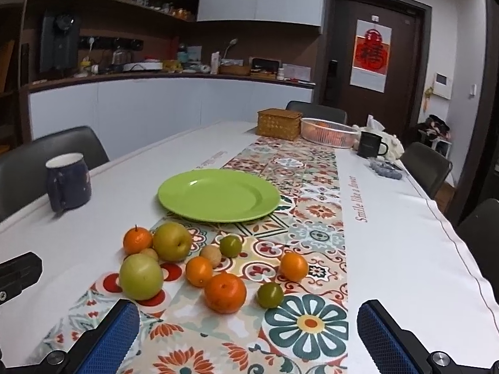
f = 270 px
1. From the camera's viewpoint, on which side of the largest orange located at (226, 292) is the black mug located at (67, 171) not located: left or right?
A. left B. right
B
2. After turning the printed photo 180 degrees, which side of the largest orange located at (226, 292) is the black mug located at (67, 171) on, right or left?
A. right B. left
A
